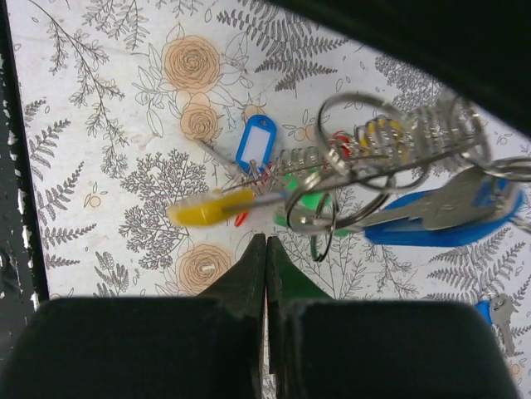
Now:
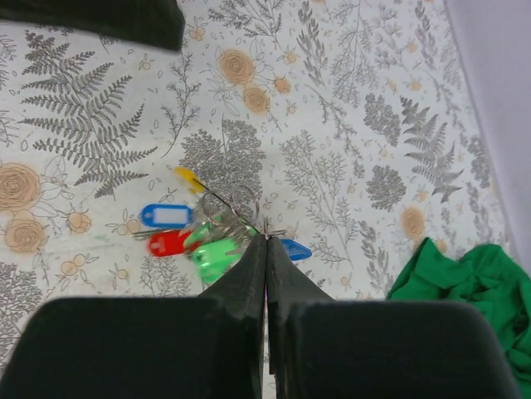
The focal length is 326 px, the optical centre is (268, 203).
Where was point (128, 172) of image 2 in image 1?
[314, 64]
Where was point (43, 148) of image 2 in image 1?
[227, 21]
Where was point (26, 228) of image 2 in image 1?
[201, 114]
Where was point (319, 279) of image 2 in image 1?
[516, 241]
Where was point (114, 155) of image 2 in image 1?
[301, 40]
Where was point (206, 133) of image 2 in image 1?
hidden
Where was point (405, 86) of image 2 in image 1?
out of view
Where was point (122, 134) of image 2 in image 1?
hidden
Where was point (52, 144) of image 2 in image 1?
[237, 17]
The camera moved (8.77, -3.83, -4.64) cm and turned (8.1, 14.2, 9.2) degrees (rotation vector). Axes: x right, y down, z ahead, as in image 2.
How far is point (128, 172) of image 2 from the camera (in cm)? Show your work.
Match in image 1: (314, 64)
Lens distortion: small
Corrected for the turn = (314, 64) rotated by (-8.1, -14.2, -9.2) degrees = (214, 116)
Shift in x = 214 - 128 = 86 px
Pixels from centre = 214 - 268 = -54 px
Depth = (focal length * move right - pixels from centre * move ahead) / shift = (326 * 8.77 - (-54) * (-4.64)) / 86 = (2859.02 - 250.56) / 86 = 2608.46 / 86 = 30.3 cm
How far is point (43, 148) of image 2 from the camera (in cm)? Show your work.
Match in image 1: (227, 21)
Lens distortion: small
Corrected for the turn = (227, 21) rotated by (-8.1, -14.2, -9.2) degrees = (120, 82)
Shift in x = 120 - 43 = 77 px
Pixels from centre = 120 - 268 = -148 px
Depth = (focal length * move right - pixels from centre * move ahead) / shift = (326 * 8.77 - (-148) * (-4.64)) / 77 = (2859.02 - 686.72) / 77 = 2172.3 / 77 = 28.2 cm
